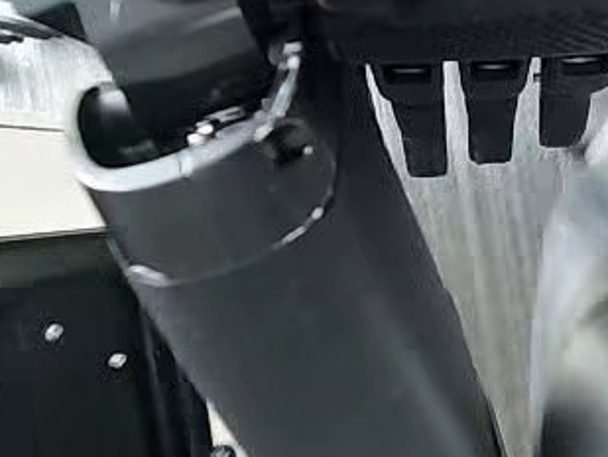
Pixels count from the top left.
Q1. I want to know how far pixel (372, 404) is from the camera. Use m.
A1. Around 0.081 metres.

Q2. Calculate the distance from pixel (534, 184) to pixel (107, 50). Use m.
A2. approx 0.590 metres

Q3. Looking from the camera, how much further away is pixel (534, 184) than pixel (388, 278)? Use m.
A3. Pixel (534, 184) is 0.517 metres farther back.

